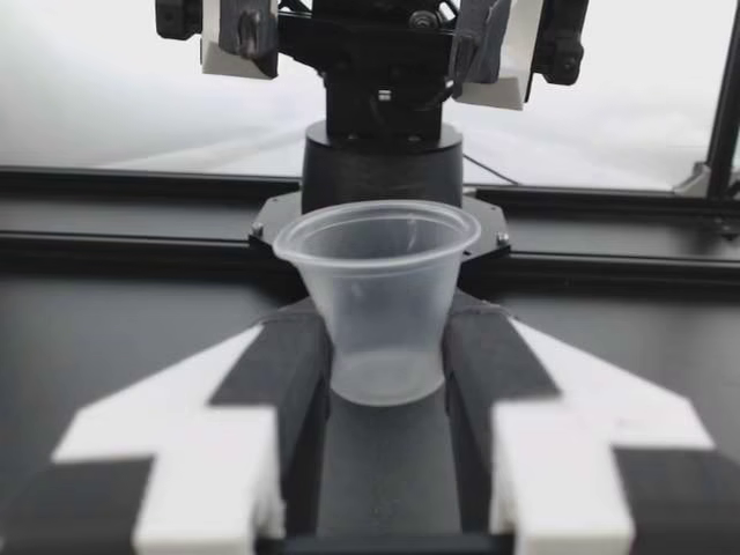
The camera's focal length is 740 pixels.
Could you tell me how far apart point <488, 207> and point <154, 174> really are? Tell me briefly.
Best guess: 13.4 inches.
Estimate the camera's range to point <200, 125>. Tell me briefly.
Roughly 34.7 inches from the viewpoint.
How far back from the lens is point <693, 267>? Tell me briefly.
Around 21.8 inches.
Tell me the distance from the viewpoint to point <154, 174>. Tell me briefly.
Roughly 29.2 inches.
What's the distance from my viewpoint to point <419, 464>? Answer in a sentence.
It's 13.9 inches away.
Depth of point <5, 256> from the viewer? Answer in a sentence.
That's 22.4 inches.
